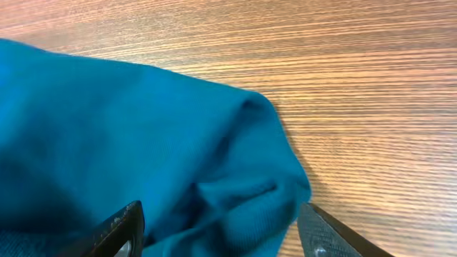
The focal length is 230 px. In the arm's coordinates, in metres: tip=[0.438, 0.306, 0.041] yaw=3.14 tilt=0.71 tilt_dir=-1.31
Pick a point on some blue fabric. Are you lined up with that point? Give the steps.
Blue fabric: at (124, 132)
Spot straight below the gripper: (241, 205)
Error right in the image ~ -0.082 m
Error up in the image ~ 0.047 m
Image right, in the arm's axes = (cos(yaw), sin(yaw)) = (cos(3.14), sin(3.14)) = (-1.000, 0.002)
Image up, in the arm's axes = (-sin(yaw), cos(yaw)) = (-0.002, -1.000)
Move = error right * image right + error up * image up = -0.082 * (-1.000, 0.002) + 0.047 * (-0.002, -1.000) = (0.082, -0.047) m
New position = tip + move = (0.438, 0.306) + (0.082, -0.047) = (0.520, 0.259) m
Length of the move = sqrt(0.082**2 + (-0.047)**2) = 0.095 m
Lined up (within 0.02 m)? 0.095 >= 0.02, so no
